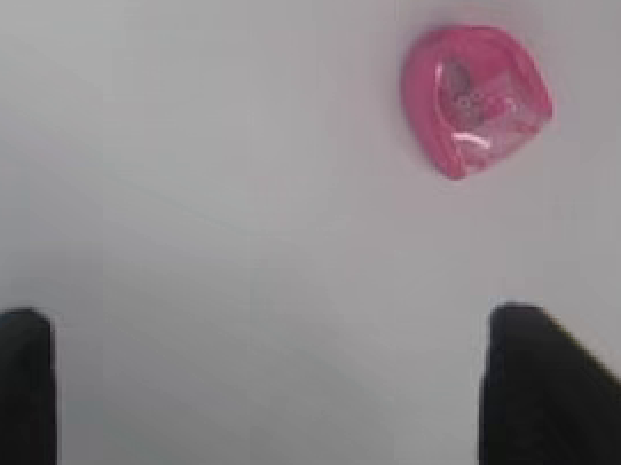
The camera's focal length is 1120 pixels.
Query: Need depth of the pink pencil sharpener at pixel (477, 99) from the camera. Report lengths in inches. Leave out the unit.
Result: 12.3
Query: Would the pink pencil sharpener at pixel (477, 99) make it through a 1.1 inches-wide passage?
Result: no
